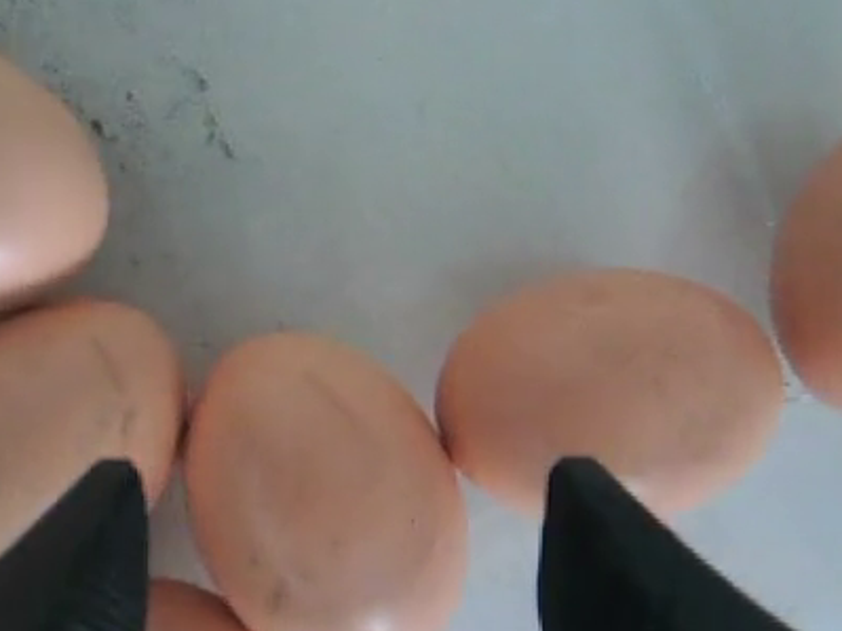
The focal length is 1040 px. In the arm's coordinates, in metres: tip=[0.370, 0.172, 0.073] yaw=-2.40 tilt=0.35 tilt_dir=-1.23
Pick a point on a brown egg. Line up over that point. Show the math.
Brown egg: pixel (319, 534)
Going straight down, the gripper lands at: (313, 458)
Gap right in the picture: about 0.001 m
Gap up in the picture: about -0.012 m
Picture right, in the arm's axes = (cos(yaw), sin(yaw)) = (cos(-2.40), sin(-2.40)) = (-0.737, -0.675)
Picture up, in the arm's axes = (-sin(yaw), cos(yaw)) = (0.675, -0.737)
Move = gap right * picture right + gap up * picture up = 0.001 * (-0.737, -0.675) + (-0.012) * (0.675, -0.737) = (-0.009, 0.008) m
Target = tip + move = (0.370, 0.172) + (-0.009, 0.008) = (0.361, 0.180) m
Distance to move = sqrt((-0.009)^2 + 0.008^2) = 0.012 m
Lined up to begin with (within 0.02 m)? 0.012 < 0.02, so yes
